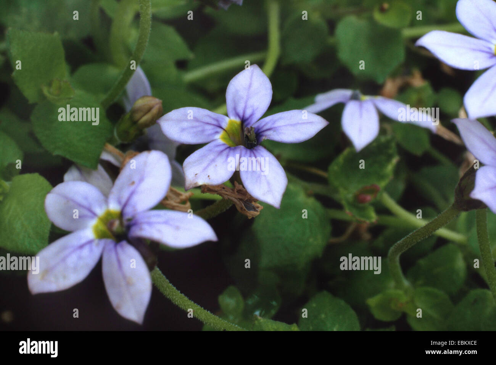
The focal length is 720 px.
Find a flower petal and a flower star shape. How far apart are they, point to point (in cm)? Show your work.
Flower petal: pixel (171, 228), depth: about 5.0 cm
Flower star shape: pixel (114, 233), depth: about 5.3 cm
Gap across the image: about 0.5 cm
Depth gap = 5.3 - 5.0 = 0.3 cm
Straight-line distance = sqrt(gap across the image^2 + depth gap^2) = sqrt(0.5^2 + 0.3^2) = 0.6 cm
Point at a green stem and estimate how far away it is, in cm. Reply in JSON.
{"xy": [189, 303], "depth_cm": 5.7}
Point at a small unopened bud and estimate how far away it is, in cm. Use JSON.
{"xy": [138, 118], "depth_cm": 6.0}
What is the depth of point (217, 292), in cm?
6.8
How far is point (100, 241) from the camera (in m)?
0.052
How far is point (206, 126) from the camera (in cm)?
5.6
